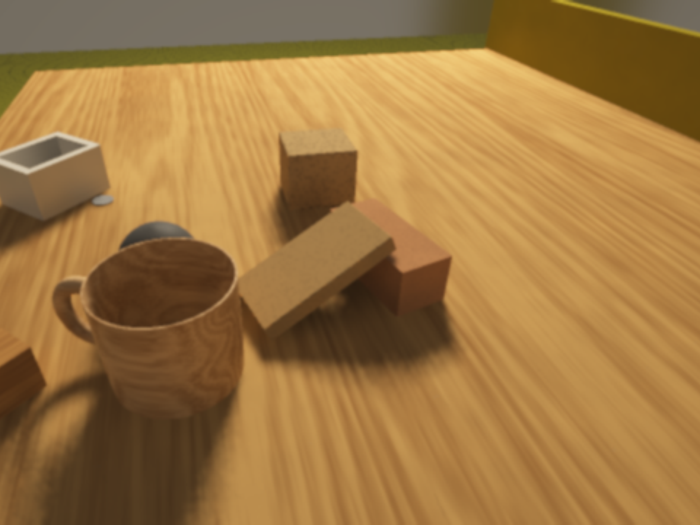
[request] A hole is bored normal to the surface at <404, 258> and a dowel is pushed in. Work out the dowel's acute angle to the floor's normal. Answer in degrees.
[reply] Approx. 0 deg
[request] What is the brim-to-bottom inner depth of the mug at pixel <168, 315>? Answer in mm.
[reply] Approx. 63 mm
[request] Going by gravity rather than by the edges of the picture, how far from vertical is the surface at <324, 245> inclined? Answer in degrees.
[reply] Approx. 66 deg
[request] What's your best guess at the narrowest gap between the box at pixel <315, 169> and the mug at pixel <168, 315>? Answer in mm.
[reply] Approx. 160 mm
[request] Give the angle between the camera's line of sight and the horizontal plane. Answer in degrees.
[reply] Approx. 35 deg
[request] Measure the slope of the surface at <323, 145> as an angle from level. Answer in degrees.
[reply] Approx. 0 deg
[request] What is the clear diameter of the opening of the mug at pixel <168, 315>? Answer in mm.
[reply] Approx. 77 mm
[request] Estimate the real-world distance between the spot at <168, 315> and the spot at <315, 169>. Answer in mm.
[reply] Approx. 189 mm
